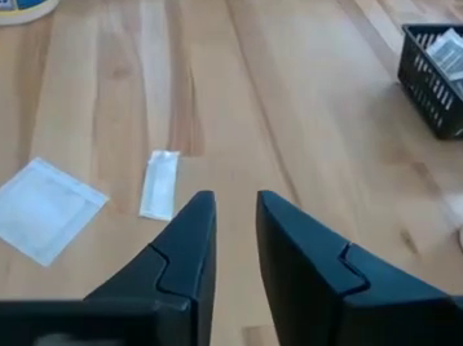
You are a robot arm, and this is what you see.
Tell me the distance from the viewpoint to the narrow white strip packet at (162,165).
0.309m
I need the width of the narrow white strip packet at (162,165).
0.023m
